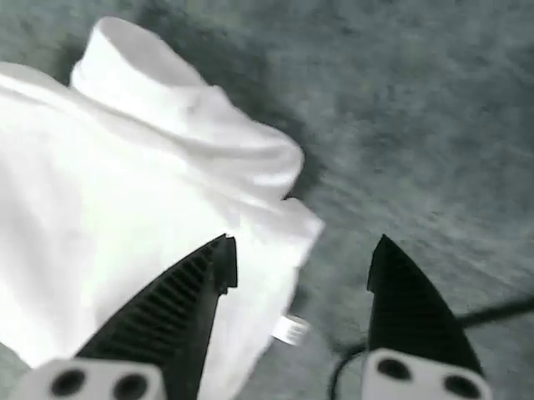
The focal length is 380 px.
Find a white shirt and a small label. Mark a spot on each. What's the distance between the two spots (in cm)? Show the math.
White shirt: pixel (109, 209), depth ≈ 15.5 cm
Small label: pixel (289, 331), depth ≈ 16.5 cm
Offset in the image plane ≈ 9.1 cm
Depth offset = 16.5 - 15.5 = 1.0 cm
Total distance = sqrt(offset in the image plane^2 + depth offset^2) = sqrt(9.1^2 + 1.0^2) = 9.2 cm
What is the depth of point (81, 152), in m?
0.148
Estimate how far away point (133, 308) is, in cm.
9.4
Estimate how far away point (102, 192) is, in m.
0.153
